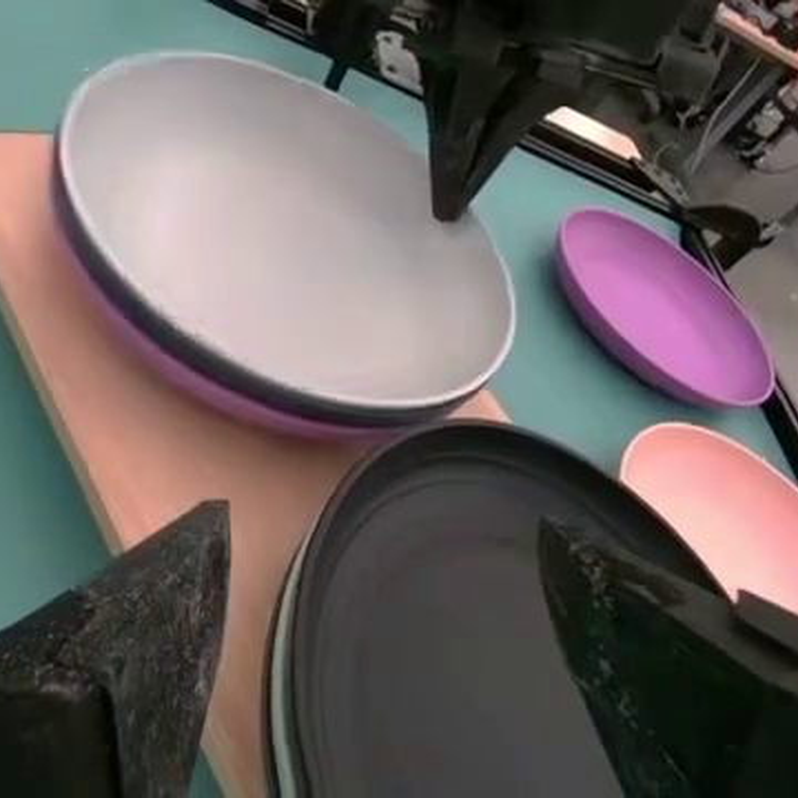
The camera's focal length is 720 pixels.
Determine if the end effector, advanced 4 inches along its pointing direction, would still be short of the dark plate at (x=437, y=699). no
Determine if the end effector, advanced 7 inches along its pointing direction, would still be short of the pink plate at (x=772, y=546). yes
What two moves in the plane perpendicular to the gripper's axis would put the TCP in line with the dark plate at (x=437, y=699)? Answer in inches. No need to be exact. Aligning the claw with the dark plate at (x=437, y=699) in the gripper frame takes 1 inch to the right and 4 inches down.
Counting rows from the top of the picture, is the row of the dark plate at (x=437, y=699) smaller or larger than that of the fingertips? The row number is larger for the dark plate at (x=437, y=699).
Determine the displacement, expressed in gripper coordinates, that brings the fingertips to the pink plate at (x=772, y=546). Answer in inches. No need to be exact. Move the gripper 11 inches to the right, 7 inches down and 11 inches forward.
